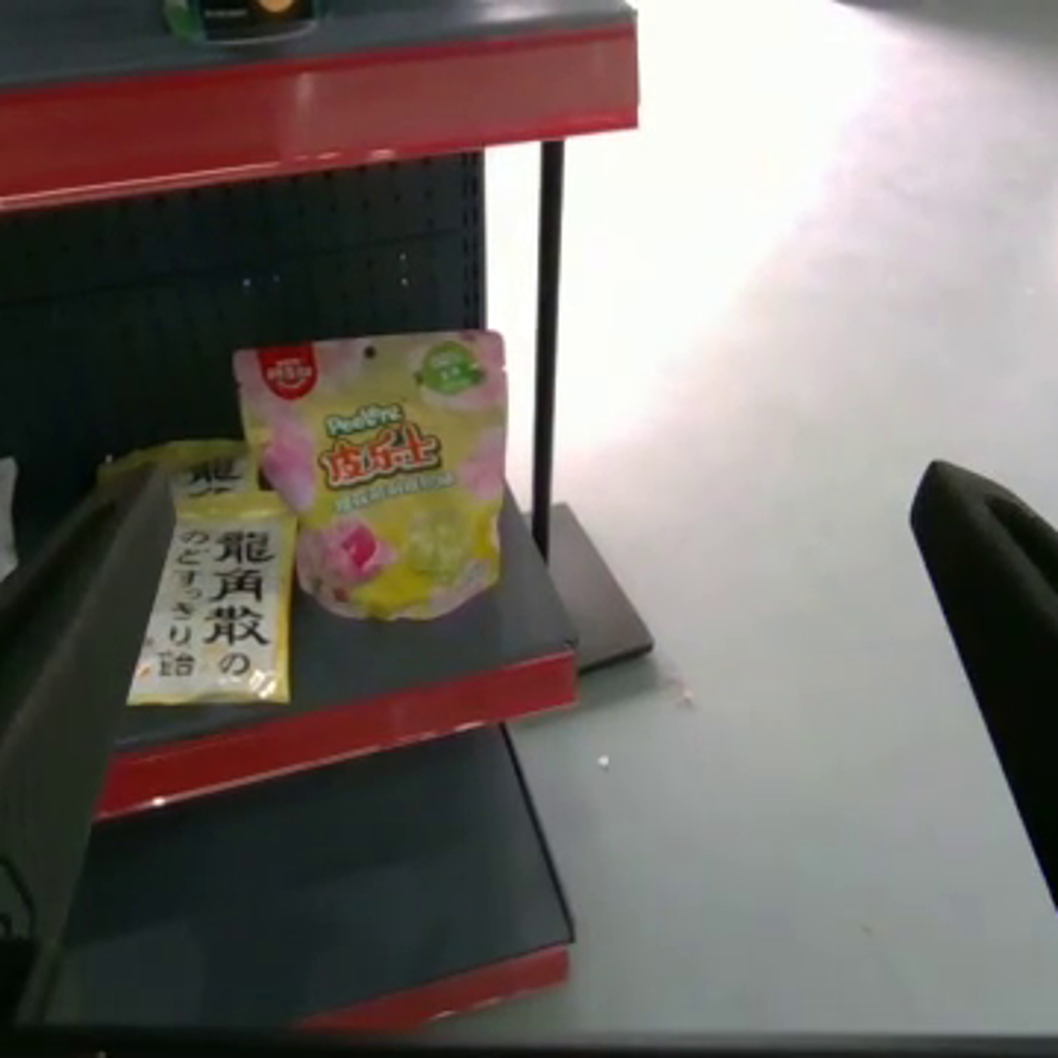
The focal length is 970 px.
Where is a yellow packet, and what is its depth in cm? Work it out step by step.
Position in the image: (371, 409)
Edge pixels: (272, 486), (504, 471)
Size in pixels = sqrt((504 - 272)^2 + (486 - 471)^2) = 232 px
Actual size ≈ 15.6 cm
Depth = focal length * actual size / size in pixels = 970 * 15.6 / 232 = 65.2 cm
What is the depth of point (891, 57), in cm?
272.2
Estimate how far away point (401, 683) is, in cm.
67.8
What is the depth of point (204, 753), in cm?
64.6
